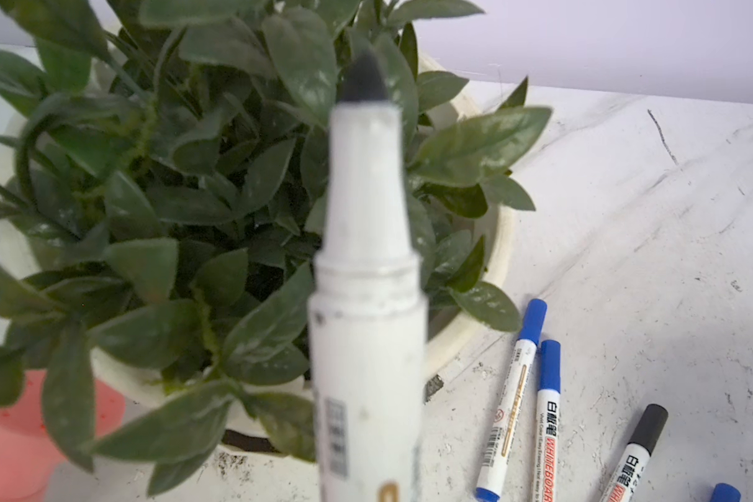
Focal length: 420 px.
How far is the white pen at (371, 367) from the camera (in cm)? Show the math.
Real size ≈ 1.3 cm
Edges: (311, 366), (422, 369)
Size in the image = √((422 − 311)² + (369 − 366)²) = 111 px
Depth = focal length × real size / size in the image = 420 × 1.3 / 111 = 4.9 cm
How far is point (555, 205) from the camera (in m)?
0.359
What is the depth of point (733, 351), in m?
0.330
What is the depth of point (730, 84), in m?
0.484
